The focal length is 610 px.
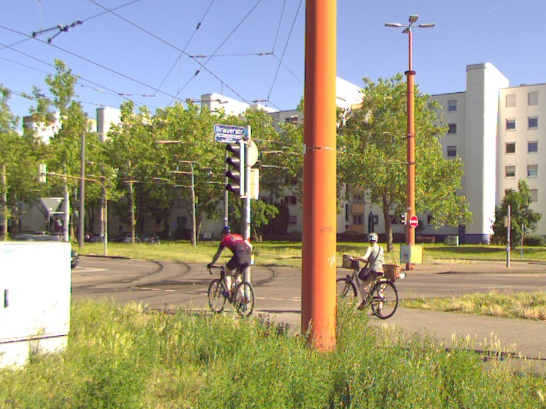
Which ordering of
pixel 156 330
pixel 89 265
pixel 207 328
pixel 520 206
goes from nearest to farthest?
pixel 207 328
pixel 156 330
pixel 89 265
pixel 520 206

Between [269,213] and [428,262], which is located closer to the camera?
[428,262]

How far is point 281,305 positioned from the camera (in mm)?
13082

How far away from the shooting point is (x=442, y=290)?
1588 centimetres

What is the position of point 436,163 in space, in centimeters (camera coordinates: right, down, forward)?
(1475, -356, 5322)

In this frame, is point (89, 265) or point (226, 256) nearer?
point (226, 256)

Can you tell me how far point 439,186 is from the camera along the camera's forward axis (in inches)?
2123

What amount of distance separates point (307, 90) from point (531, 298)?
7.14 metres

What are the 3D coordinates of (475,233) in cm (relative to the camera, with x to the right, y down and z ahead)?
(2358, 321, 6807)

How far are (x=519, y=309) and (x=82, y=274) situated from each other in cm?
1901

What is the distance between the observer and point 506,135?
70542 mm

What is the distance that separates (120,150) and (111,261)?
94.9 ft

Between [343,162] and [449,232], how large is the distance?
1823 cm

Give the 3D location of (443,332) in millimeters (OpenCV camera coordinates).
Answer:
(2643, 1904, 9050)

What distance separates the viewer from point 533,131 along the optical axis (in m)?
68.7

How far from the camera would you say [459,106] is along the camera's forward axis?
7420cm

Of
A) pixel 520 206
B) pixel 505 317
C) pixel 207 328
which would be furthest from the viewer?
pixel 520 206

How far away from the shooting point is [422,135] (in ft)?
199

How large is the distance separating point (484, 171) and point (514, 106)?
29.3ft

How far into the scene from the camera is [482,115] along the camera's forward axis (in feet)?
224

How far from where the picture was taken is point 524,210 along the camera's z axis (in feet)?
185

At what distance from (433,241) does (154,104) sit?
3370cm

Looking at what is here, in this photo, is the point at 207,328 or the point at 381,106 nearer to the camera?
the point at 207,328
